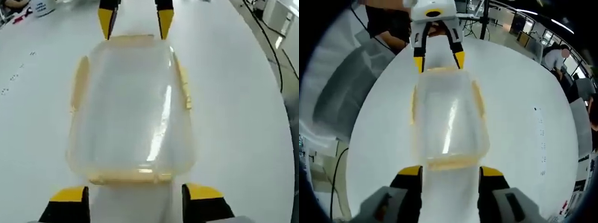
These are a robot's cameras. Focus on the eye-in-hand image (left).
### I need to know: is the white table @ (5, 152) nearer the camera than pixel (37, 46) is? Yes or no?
yes

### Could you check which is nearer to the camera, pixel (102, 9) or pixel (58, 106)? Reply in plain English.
The nearer to the camera, of pixel (102, 9) and pixel (58, 106), is pixel (102, 9).

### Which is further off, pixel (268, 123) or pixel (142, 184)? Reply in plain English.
As for pixel (268, 123) and pixel (142, 184), the farther away is pixel (268, 123).

